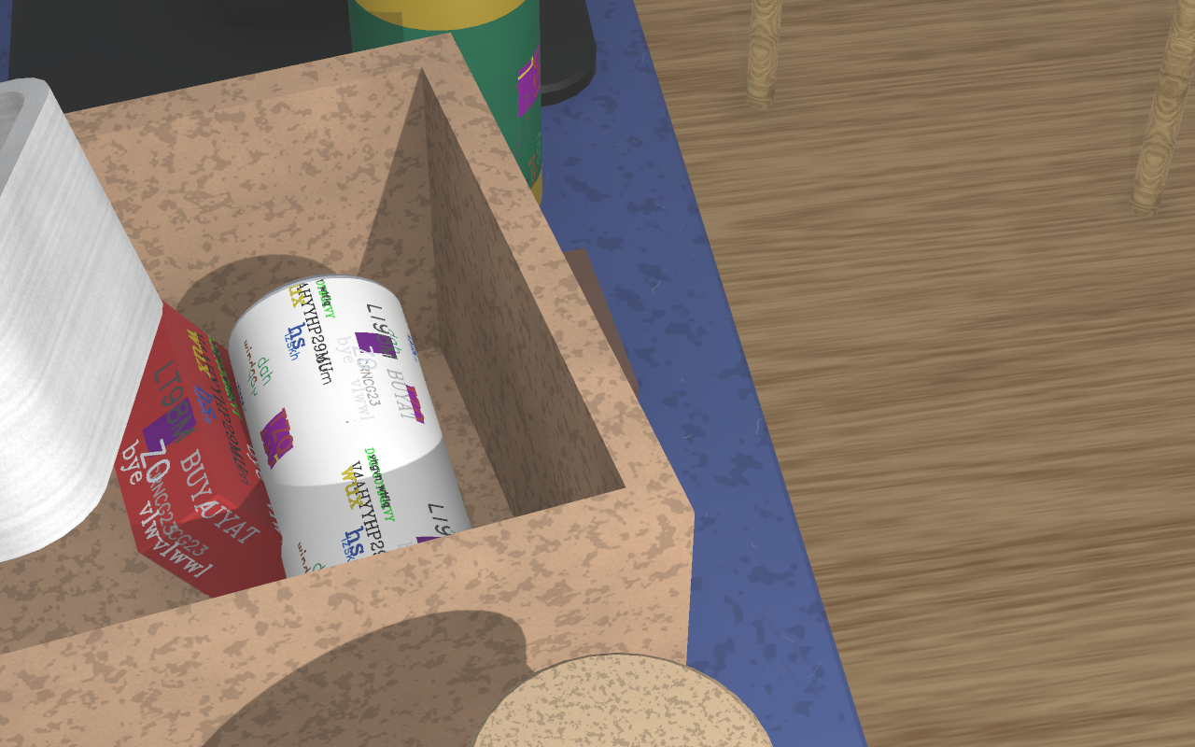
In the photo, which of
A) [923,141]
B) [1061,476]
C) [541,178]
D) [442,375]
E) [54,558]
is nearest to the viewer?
[54,558]

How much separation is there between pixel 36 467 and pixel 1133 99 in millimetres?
1802

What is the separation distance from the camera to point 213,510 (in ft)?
1.94

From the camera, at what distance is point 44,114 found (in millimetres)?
543

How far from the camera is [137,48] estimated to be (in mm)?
834

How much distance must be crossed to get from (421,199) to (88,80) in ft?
0.65

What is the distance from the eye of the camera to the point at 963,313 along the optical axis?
1.95 m

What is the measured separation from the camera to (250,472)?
619 millimetres

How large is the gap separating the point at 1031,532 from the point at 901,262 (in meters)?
0.33

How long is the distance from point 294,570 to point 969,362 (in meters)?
1.37

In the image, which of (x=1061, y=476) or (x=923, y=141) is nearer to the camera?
(x=1061, y=476)

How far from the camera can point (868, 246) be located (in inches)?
79.00

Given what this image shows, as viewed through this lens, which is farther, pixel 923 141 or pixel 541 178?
pixel 923 141

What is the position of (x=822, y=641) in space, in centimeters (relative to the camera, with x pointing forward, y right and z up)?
(65.4, 6.7, -7.9)

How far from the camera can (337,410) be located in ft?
2.01

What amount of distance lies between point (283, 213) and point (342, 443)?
9.8cm

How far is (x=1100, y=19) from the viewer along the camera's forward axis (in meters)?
2.25

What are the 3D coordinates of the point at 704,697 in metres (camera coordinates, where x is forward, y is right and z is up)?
(0.457, 0.022, -0.067)

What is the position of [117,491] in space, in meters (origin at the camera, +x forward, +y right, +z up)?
(0.689, -0.150, -0.037)

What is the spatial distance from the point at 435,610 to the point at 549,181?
302mm

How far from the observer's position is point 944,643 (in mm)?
1695

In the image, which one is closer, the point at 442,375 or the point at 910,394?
the point at 442,375

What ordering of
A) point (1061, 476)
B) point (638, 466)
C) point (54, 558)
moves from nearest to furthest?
1. point (638, 466)
2. point (54, 558)
3. point (1061, 476)
